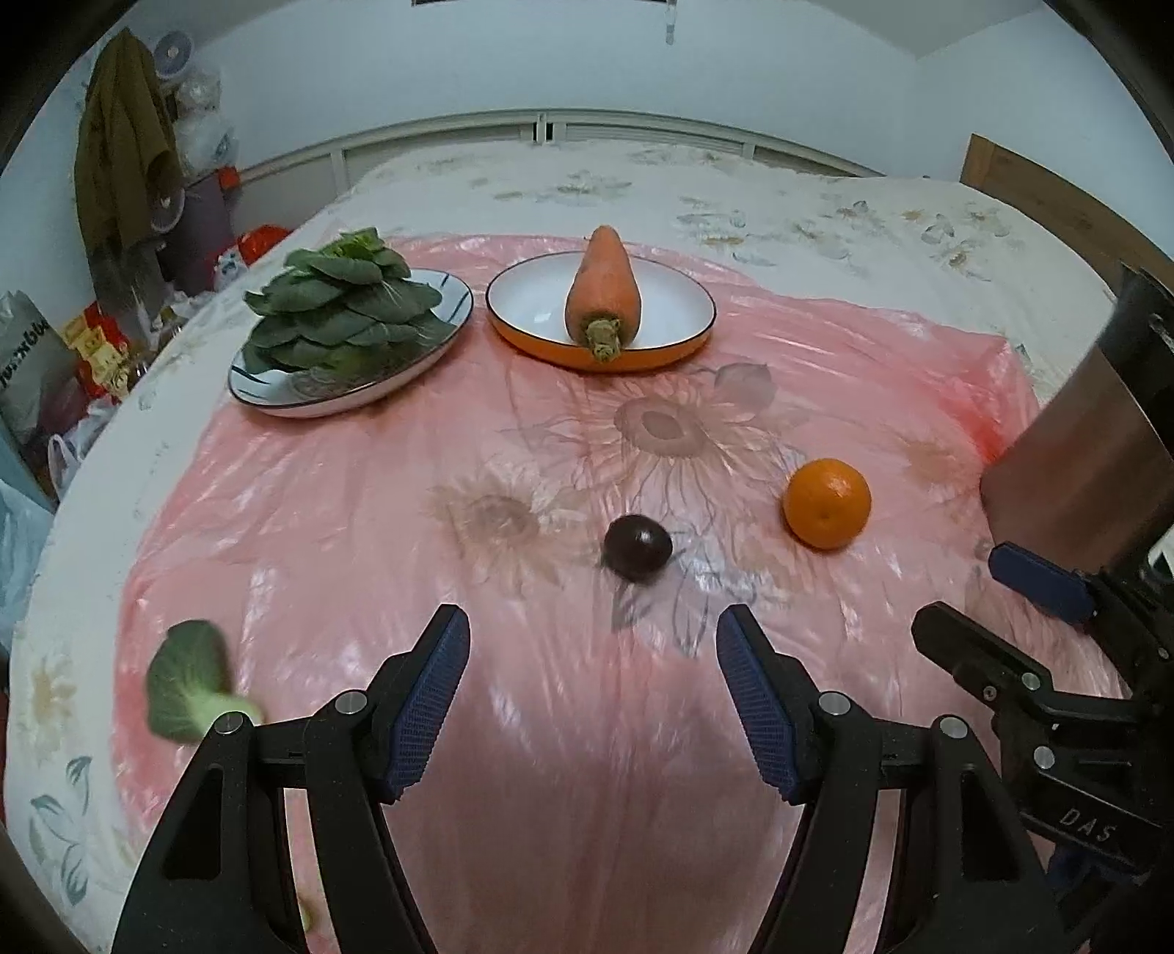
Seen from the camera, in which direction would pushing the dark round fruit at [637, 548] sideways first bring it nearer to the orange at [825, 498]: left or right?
right

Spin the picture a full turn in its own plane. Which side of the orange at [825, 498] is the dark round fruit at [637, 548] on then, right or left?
left

